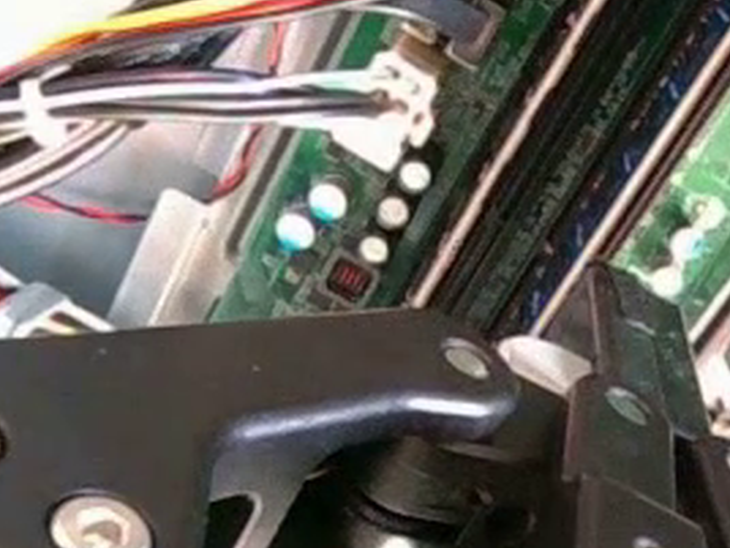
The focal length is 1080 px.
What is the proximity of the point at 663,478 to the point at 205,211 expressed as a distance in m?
0.157

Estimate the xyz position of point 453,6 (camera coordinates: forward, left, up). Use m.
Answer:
(0.182, -0.015, 0.043)

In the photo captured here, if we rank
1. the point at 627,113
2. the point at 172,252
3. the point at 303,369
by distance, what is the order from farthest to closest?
the point at 172,252 → the point at 627,113 → the point at 303,369

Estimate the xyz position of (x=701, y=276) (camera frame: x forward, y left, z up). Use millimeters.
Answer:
(224, -72, 0)

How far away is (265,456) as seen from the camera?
0.318ft

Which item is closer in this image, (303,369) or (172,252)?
(303,369)

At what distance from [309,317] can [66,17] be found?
15.8 cm

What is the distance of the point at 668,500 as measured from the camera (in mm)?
105

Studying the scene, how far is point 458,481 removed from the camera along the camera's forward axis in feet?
0.368

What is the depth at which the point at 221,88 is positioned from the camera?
0.178 metres

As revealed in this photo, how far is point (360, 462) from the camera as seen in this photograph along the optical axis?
112mm

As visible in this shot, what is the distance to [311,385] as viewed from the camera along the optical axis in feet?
0.336

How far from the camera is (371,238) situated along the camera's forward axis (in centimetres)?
22.4

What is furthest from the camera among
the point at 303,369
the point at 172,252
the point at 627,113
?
the point at 172,252

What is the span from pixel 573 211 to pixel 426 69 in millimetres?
42

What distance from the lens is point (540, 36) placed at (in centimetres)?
21.0

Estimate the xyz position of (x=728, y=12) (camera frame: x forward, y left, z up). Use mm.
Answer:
(189, -64, 46)

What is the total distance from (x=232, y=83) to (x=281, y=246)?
0.215 ft

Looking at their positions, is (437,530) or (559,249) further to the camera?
(559,249)

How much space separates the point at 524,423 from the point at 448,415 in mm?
13

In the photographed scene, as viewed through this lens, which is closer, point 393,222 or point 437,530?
point 437,530

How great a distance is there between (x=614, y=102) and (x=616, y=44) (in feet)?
0.037

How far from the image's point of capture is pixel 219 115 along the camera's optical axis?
0.587ft
